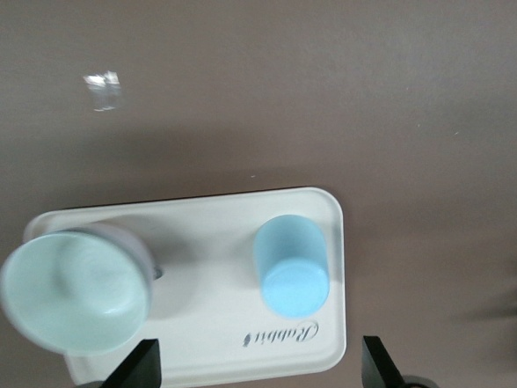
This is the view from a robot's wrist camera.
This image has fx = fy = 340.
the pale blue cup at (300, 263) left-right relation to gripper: Right
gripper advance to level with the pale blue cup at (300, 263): 9.2 cm
